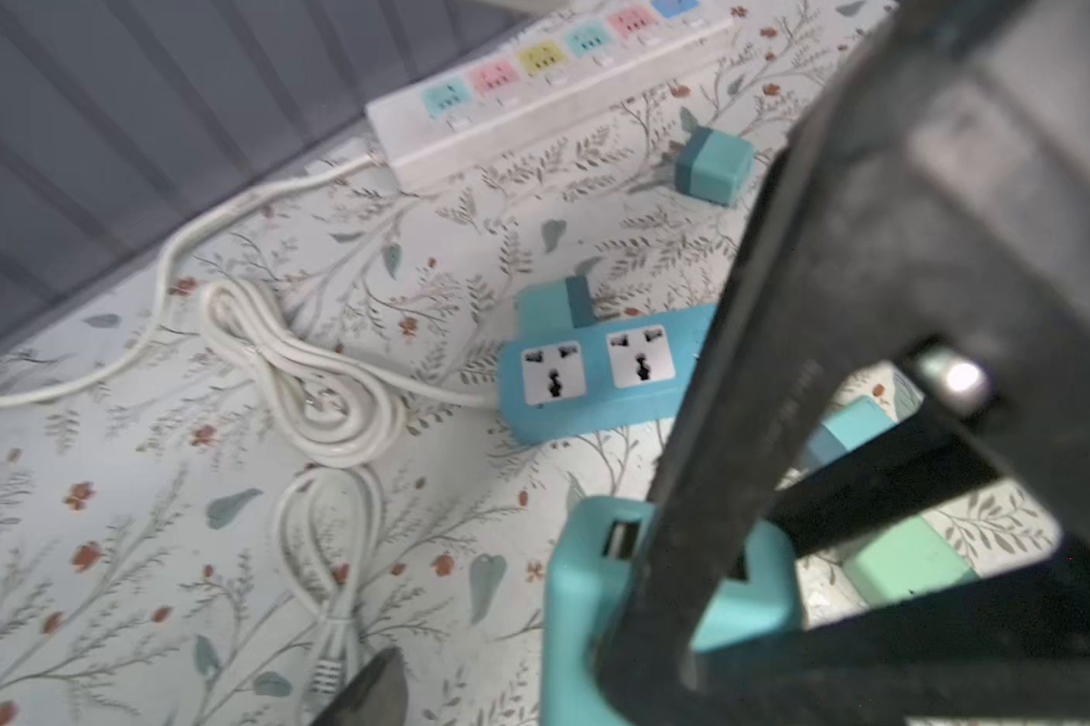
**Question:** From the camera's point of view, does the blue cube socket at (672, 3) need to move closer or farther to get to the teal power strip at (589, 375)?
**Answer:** Closer.

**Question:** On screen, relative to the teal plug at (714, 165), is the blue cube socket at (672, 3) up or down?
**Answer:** Up.

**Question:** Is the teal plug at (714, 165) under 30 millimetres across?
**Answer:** No.

